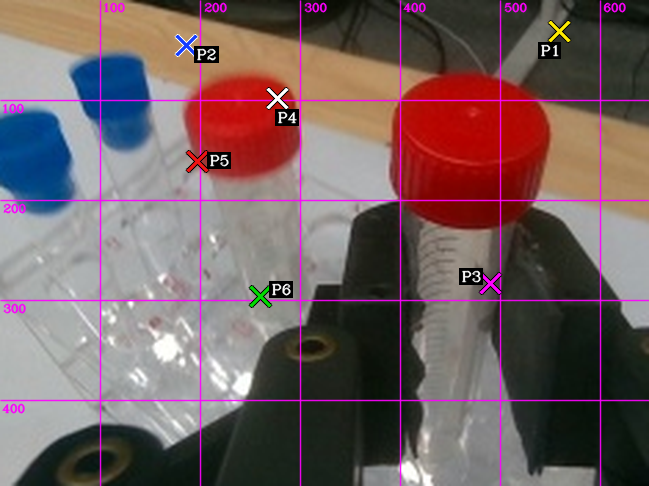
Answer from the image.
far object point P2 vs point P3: point P2
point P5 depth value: 118 millimetres
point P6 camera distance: 146 millimetres
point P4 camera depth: 113 millimetres
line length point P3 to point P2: 390 millimetres
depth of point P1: 1512 millimetres
